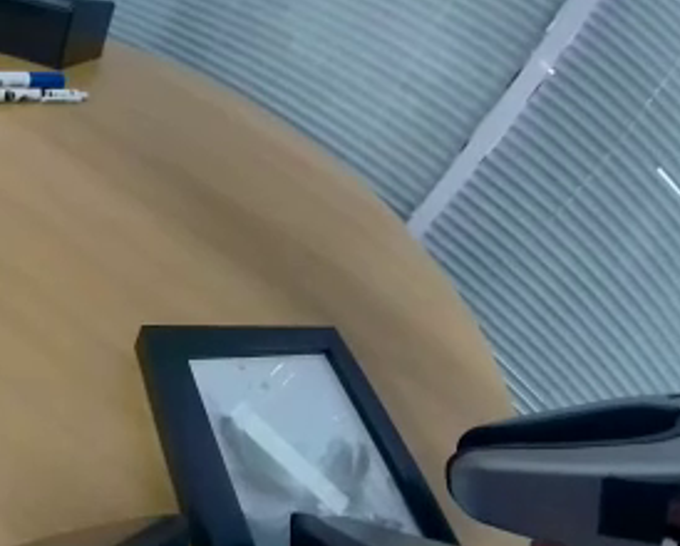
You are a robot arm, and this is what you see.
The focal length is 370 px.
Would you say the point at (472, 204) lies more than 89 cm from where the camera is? no
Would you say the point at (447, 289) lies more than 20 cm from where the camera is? yes
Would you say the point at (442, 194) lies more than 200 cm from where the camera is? no
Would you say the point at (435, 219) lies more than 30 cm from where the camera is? yes
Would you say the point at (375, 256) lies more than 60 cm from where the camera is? no
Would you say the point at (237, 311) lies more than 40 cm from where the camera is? no
